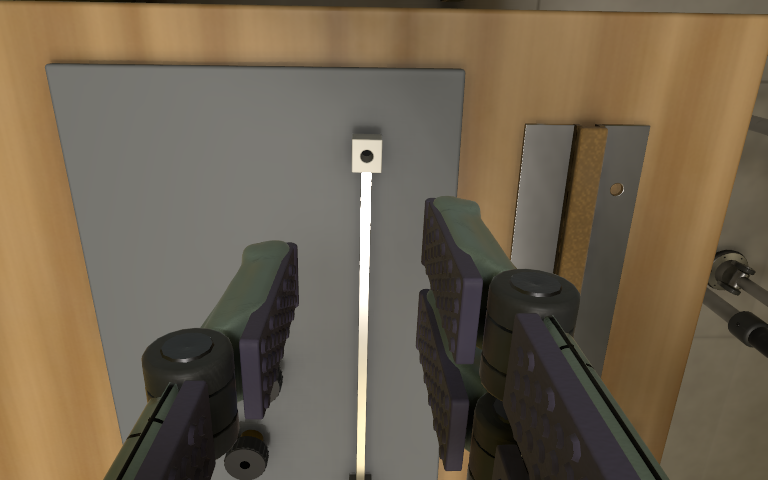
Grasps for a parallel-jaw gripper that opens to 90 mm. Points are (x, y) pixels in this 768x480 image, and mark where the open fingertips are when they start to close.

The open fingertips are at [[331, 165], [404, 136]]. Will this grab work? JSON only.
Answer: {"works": true}

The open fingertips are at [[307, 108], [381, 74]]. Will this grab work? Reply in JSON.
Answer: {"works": false, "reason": "misses"}

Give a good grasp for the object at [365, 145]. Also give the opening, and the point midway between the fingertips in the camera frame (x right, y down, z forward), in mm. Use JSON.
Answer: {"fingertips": [[332, 149], [401, 150]], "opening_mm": 38, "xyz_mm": [-9, -50, 299]}

